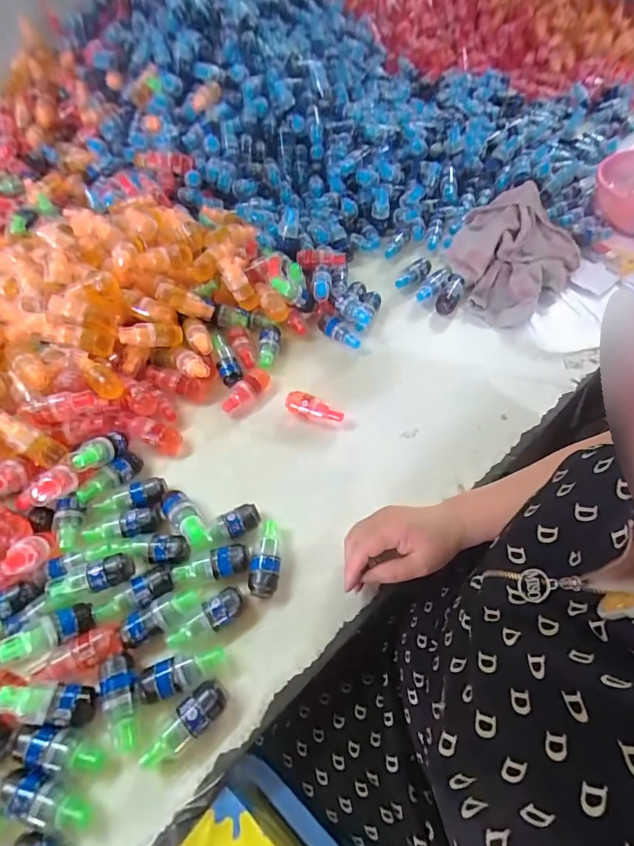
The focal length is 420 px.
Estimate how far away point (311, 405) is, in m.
0.537
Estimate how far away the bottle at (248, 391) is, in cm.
56.7
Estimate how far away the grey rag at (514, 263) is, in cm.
68.8
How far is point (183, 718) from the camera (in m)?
0.349
